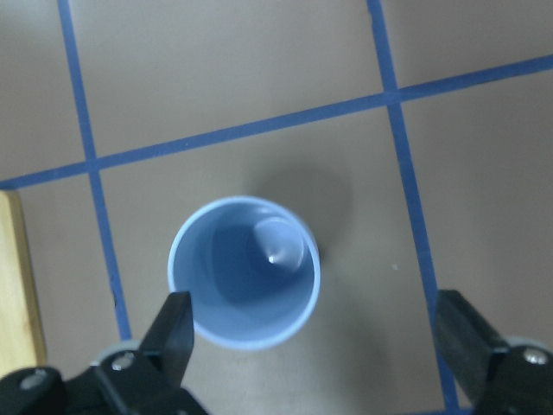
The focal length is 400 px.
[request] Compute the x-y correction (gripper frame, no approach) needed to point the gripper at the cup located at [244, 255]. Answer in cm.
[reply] left: 4.3 centimetres, down: 2.7 centimetres
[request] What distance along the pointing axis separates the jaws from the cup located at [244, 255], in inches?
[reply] 5.4 inches
